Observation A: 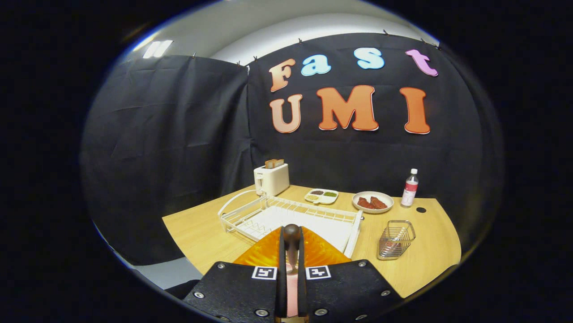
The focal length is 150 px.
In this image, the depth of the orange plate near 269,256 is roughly 84 millimetres.
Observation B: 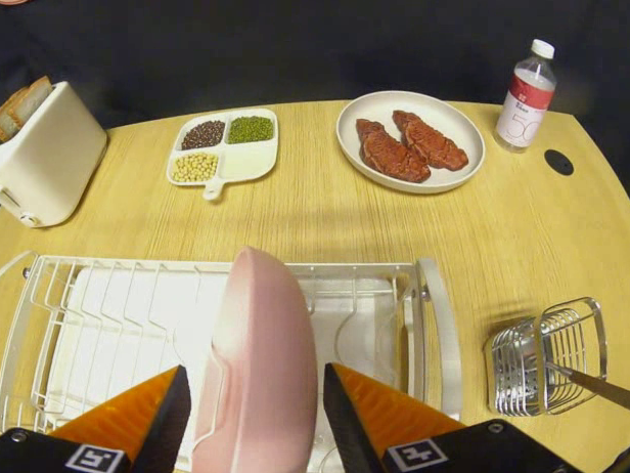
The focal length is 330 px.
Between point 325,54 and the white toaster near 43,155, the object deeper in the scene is point 325,54.
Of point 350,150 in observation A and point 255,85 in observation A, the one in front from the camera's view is point 350,150 in observation A.
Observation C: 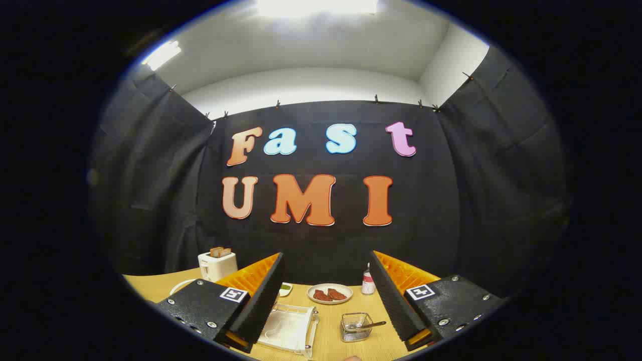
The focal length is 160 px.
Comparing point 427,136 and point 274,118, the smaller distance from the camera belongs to point 427,136.
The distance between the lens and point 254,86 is 1388 millimetres.
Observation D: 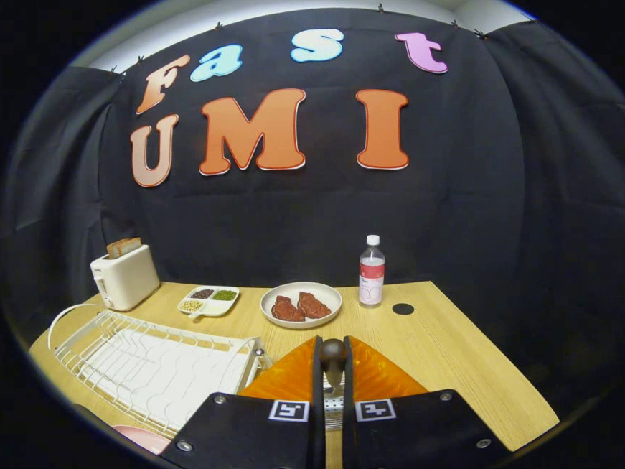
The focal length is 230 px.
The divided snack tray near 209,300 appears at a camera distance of 538 millimetres.
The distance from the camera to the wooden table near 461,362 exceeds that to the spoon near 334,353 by 166 millimetres.
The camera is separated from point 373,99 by 575 millimetres.
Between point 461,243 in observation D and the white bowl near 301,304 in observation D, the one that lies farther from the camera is point 461,243 in observation D.
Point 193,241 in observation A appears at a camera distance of 333 millimetres.
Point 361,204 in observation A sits 550 millimetres from the camera.
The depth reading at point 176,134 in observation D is 656 millimetres.
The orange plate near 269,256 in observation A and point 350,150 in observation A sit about 776 millimetres from each other.
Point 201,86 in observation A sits 771 millimetres from the camera.
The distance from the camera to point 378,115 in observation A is 630 millimetres.
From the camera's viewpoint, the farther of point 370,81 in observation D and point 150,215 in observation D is point 150,215 in observation D.
